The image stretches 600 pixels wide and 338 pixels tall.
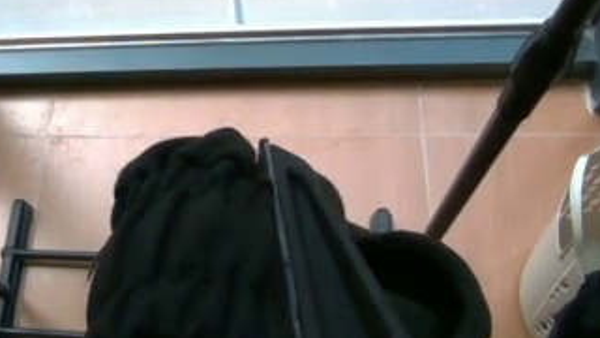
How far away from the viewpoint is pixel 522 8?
1.368 meters

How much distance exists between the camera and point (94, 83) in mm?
1374

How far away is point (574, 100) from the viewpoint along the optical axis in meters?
1.379

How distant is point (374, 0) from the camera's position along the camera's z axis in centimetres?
132.8

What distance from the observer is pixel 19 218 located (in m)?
1.208

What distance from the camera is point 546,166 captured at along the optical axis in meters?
1.311

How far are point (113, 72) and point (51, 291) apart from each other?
506mm

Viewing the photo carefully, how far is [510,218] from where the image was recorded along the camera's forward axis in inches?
49.56

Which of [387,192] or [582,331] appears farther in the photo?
[387,192]

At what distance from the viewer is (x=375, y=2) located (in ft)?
4.378

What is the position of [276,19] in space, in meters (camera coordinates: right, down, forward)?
(-0.056, -0.327, 1.366)

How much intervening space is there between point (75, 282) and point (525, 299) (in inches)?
33.38

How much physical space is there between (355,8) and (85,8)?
23.11 inches

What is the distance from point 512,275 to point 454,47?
1.601 feet

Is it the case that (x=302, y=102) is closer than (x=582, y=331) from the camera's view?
No

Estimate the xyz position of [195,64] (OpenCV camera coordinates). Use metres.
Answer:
(-0.233, -0.230, 1.343)

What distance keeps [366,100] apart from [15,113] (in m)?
0.804

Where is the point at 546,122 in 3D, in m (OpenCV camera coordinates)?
(0.500, -0.092, 1.355)

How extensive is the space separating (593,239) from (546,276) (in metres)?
0.268

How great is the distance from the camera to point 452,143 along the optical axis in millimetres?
1327

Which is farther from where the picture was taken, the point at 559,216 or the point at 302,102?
the point at 302,102
